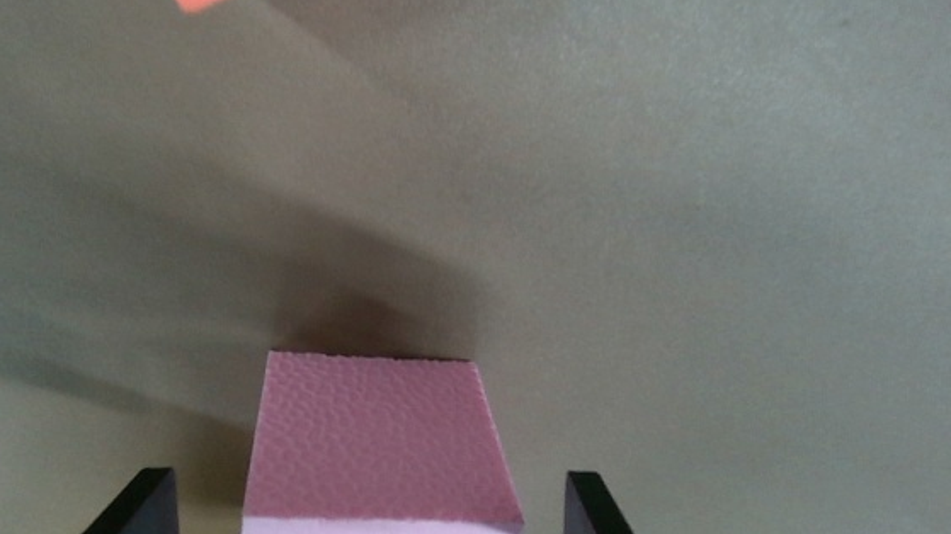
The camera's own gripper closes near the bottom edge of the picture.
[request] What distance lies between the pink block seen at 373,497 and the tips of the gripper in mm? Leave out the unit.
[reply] 25
